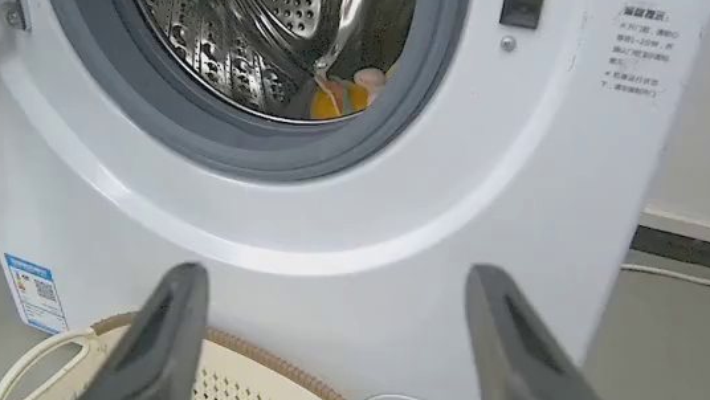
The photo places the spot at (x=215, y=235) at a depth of 57.7 centimeters.
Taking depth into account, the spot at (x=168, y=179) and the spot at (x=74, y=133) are 10.2 centimeters apart.
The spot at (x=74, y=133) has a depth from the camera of 58.5 centimeters.
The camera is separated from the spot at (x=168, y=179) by 57.0 centimeters.
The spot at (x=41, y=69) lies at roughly 56.5 centimeters from the camera.
